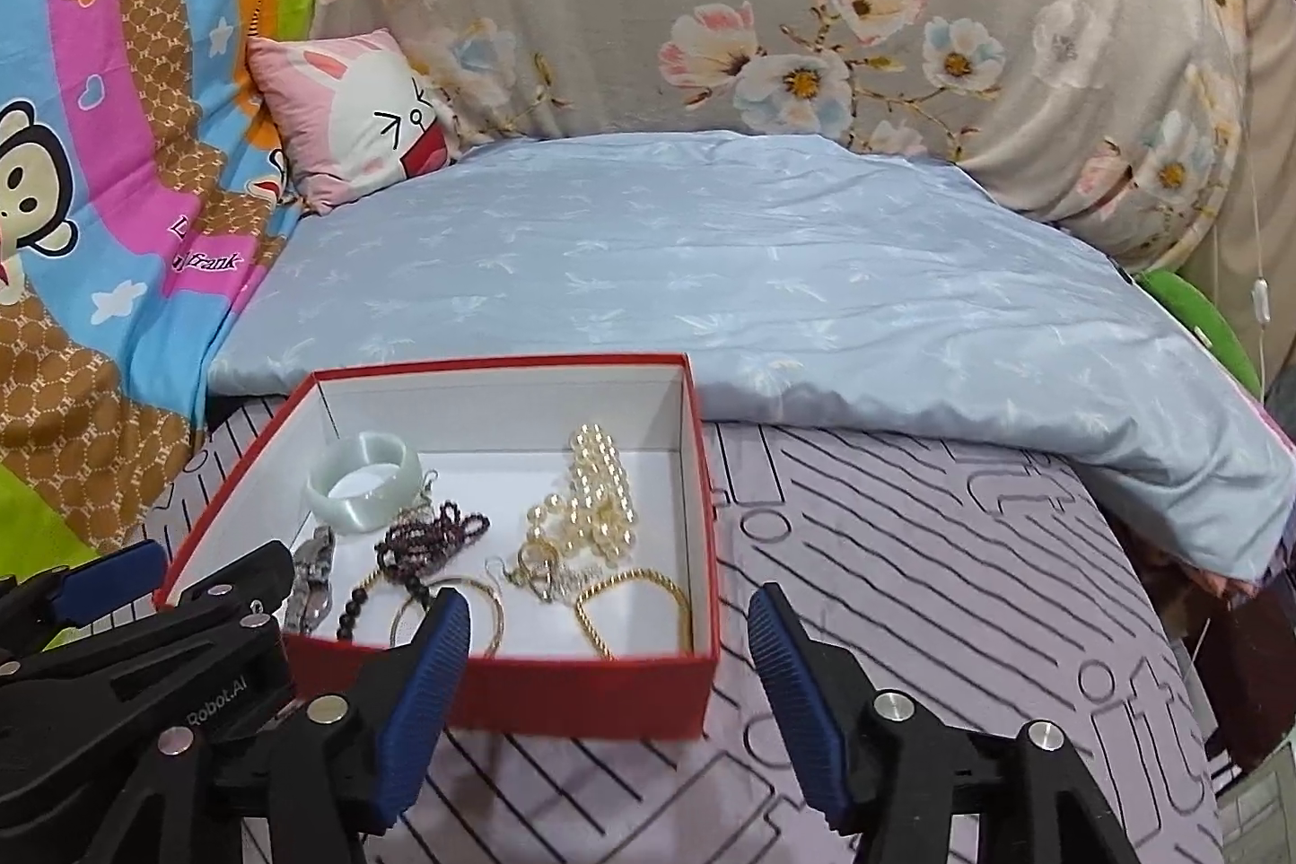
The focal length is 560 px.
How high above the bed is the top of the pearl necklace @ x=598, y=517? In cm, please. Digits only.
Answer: 2.8
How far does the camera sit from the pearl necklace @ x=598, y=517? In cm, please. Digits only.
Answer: 26.4
